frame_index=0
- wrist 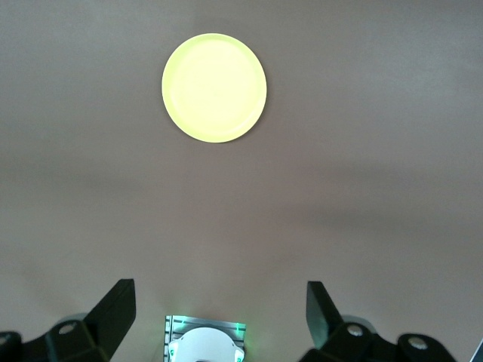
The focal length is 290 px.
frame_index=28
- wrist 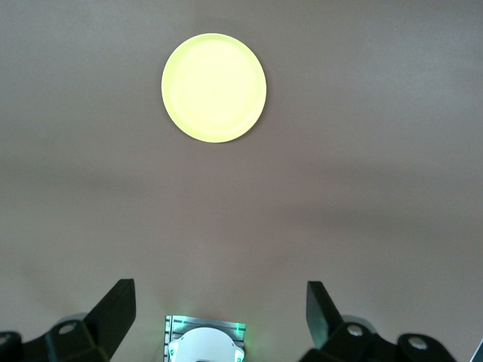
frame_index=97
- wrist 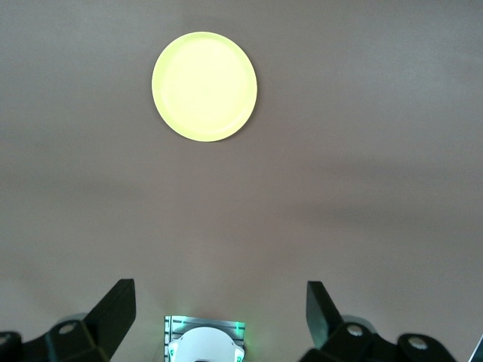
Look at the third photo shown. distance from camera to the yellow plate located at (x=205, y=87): 20.6 in.
